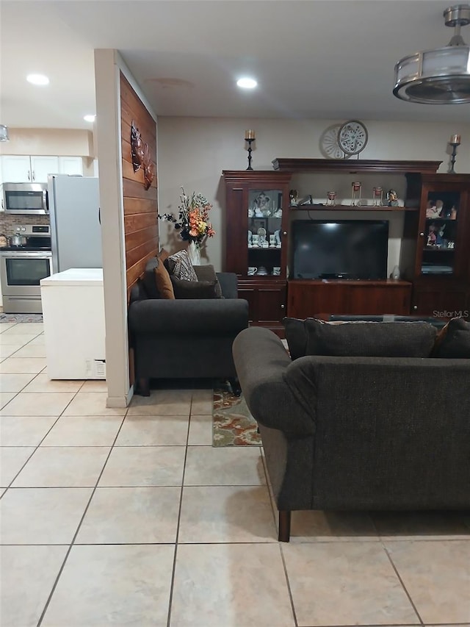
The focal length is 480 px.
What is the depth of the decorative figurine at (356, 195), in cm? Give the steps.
Edges: (357, 181), (356, 206)
Actual size ≈ 27.4 cm
Size in pixels = √((357 − 356)² + (206 − 181)²) = 25 px
Depth = focal length × actual size ÷ size in pixels = 480 × 27.4 ÷ 25 = 526.1 cm
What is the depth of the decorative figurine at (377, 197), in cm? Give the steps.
Edges: (378, 186), (377, 206)
Actual size ≈ 21.9 cm
Size in pixels = √((378 − 377)² + (206 − 186)²) = 20 px
Depth = focal length × actual size ÷ size in pixels = 480 × 21.9 ÷ 20 = 525.6 cm
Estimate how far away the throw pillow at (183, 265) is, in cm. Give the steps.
Edges: (180, 250), (192, 281)
Actual size ≈ 28.4 cm
Size in pixels = √((192 − 180)² + (281 − 250)²) = 33 px
Depth = focal length × actual size ÷ size in pixels = 480 × 28.4 ÷ 33 = 413.1 cm
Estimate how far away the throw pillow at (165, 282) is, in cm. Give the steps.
Edges: (158, 259), (169, 299)
Actual size ≈ 30.8 cm
Size in pixels = √((169 − 158)² + (299 − 259)²) = 41 px
Depth = focal length × actual size ÷ size in pixels = 480 × 30.8 ÷ 41 = 360.6 cm
